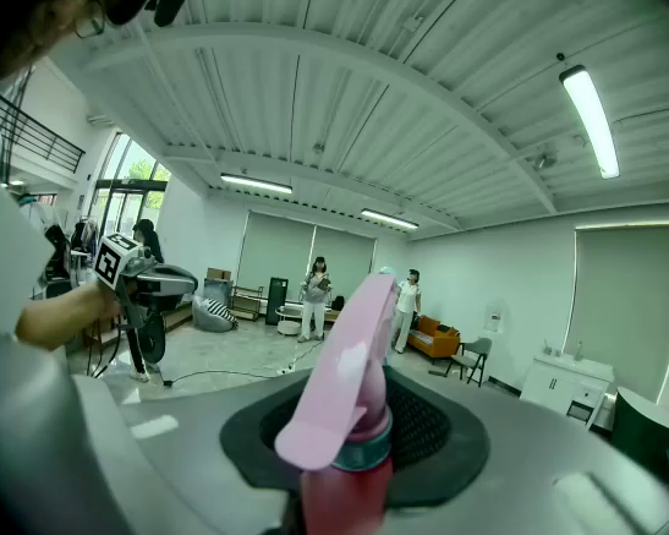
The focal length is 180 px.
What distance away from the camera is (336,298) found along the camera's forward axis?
18.434 ft

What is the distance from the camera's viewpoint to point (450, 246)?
4.19 metres

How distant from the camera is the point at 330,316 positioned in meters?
4.79

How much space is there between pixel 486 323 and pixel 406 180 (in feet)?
9.64

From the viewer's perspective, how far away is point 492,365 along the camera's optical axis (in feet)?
8.18

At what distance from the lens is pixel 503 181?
1943 mm

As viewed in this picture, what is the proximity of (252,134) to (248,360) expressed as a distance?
3.31 m

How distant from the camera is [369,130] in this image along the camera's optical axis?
6.223 ft

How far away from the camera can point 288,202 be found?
506.5 cm

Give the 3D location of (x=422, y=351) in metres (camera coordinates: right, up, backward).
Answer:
(2.099, -2.040, -3.911)

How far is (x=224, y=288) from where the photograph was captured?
4201 millimetres

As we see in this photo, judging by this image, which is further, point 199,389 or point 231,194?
point 231,194

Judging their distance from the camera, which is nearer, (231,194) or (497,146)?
(497,146)

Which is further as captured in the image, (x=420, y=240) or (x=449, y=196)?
(x=420, y=240)

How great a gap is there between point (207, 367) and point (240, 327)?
6.099 feet

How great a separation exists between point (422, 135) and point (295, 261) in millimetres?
4385

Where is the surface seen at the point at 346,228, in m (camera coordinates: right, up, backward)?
(0.357, 1.183, -5.525)
